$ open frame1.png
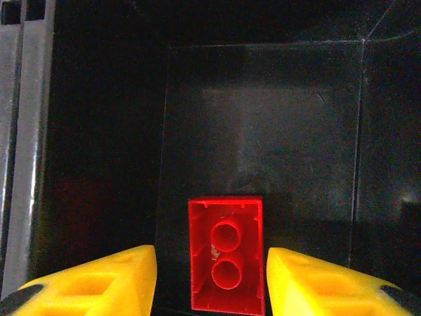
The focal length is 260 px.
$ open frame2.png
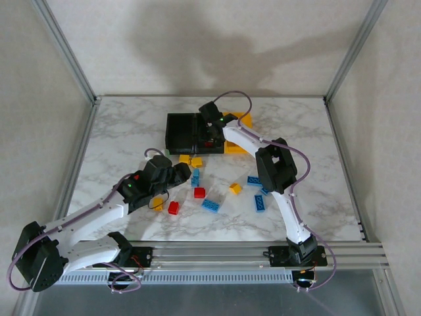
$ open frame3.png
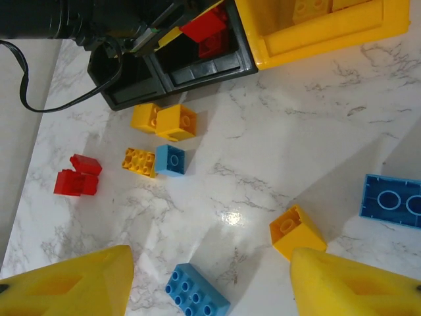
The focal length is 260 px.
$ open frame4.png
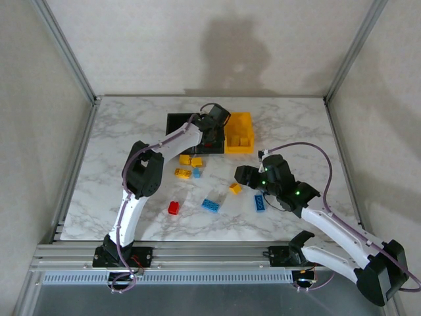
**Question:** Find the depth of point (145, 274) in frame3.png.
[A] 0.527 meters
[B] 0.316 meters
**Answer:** [B] 0.316 meters

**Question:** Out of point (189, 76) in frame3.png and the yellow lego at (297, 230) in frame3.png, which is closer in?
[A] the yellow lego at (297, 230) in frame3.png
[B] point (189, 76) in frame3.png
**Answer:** [A] the yellow lego at (297, 230) in frame3.png

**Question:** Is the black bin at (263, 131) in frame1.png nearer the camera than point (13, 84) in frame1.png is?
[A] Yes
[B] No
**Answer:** [B] No

